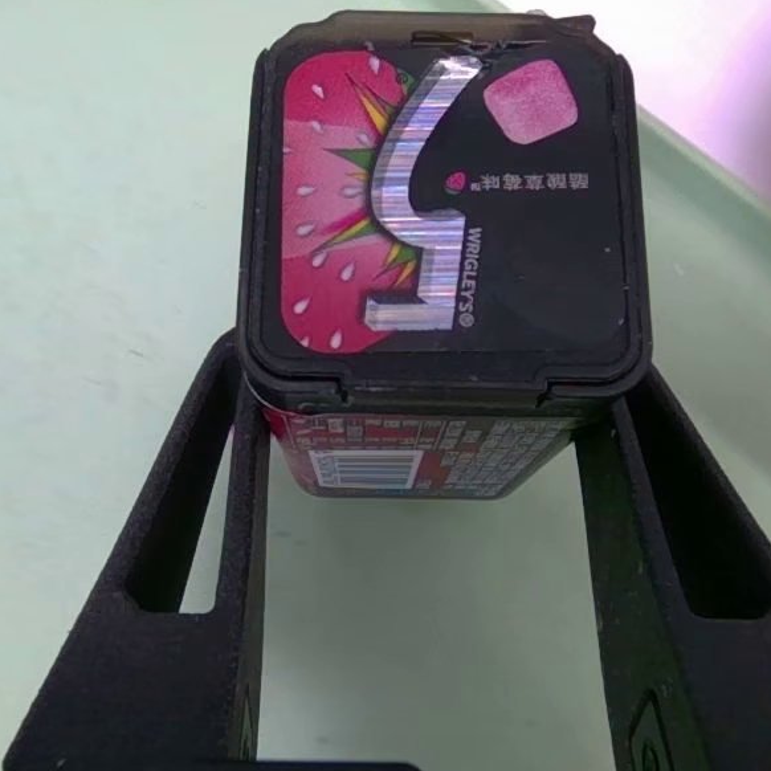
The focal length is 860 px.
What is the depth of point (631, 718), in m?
0.096
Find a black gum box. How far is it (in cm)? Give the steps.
Location: (448, 323)
Edges: (242, 252), (642, 258)
Size in pixels = √((642 - 242)² + (258 - 252)²) = 400 px
Actual size ≈ 4.6 cm
Depth = focal length × actual size / size in pixels = 860 × 4.6 / 400 = 9.9 cm
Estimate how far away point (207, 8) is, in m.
0.224
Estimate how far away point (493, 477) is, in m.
0.139
